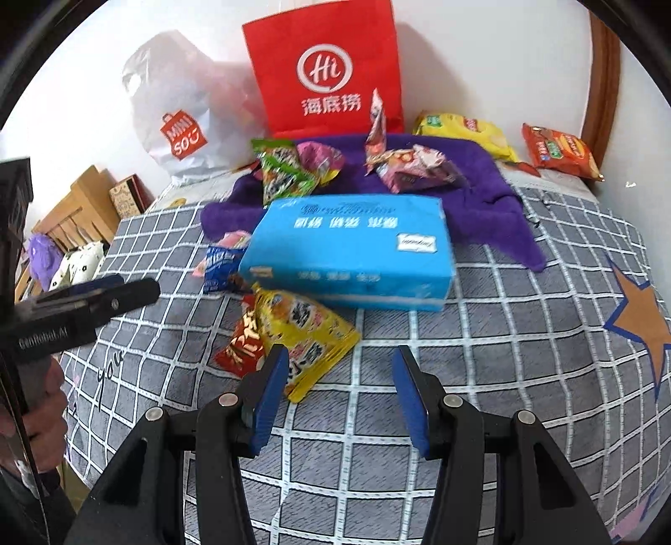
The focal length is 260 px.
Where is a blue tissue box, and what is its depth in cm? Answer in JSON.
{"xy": [352, 251], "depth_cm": 17.4}
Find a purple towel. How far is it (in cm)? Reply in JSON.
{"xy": [482, 196], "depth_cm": 26.8}
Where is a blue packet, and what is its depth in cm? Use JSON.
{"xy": [220, 268], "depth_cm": 22.6}
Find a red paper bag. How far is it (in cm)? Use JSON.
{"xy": [327, 71], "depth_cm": 29.0}
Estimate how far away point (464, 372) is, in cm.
16.4
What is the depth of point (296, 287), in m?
0.194
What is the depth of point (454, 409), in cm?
6.9
